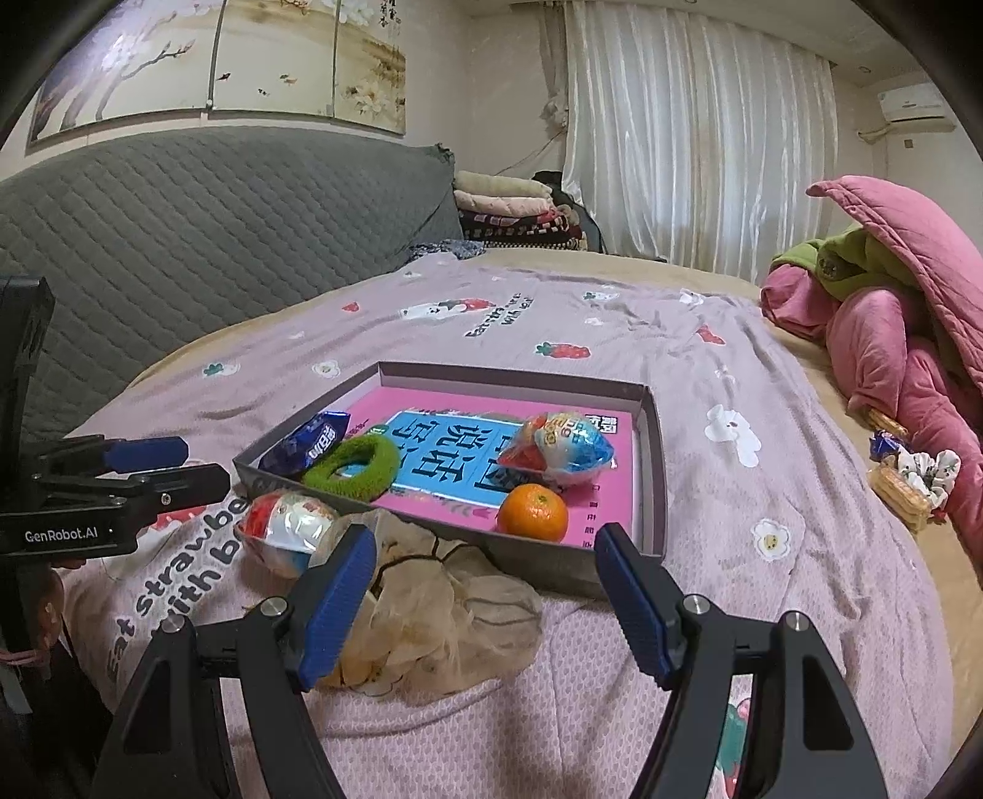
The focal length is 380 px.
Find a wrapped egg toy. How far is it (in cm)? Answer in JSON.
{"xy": [563, 452], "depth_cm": 23.3}
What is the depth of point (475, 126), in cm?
215.8
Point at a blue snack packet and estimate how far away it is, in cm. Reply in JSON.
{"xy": [308, 441], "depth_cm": 25.4}
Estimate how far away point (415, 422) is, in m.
0.352
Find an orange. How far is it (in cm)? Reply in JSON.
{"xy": [532, 512], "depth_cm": 19.3}
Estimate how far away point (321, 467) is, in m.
0.265
